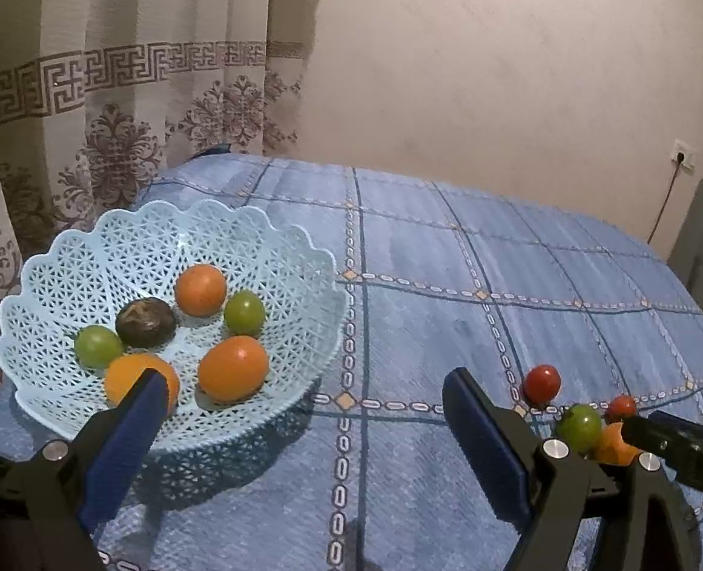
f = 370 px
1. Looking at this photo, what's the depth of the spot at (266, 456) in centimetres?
18.4
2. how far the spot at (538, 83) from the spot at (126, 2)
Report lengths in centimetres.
116.5
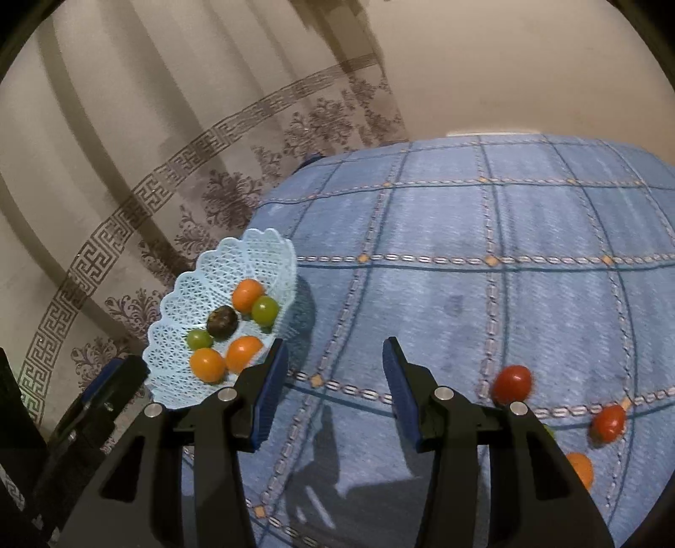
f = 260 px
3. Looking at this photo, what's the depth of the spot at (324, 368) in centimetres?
20.6
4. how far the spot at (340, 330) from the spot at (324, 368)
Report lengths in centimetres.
3.7
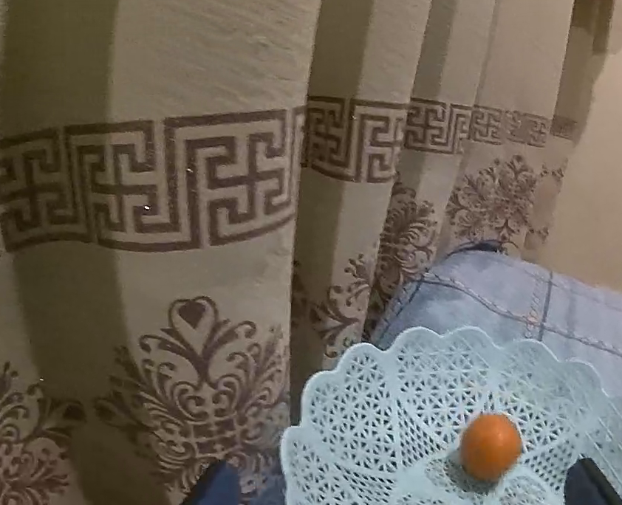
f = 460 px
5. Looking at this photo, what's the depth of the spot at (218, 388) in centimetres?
19.7
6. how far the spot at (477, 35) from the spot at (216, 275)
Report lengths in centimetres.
36.8
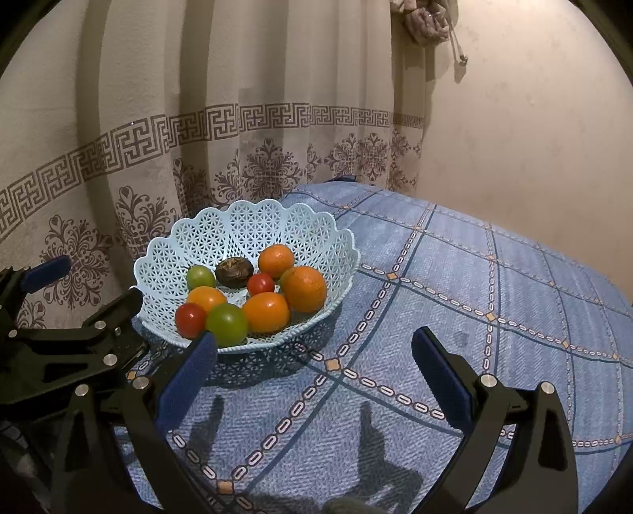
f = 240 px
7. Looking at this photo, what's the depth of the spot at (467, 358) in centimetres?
17.8
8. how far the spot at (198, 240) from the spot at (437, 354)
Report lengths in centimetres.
28.0
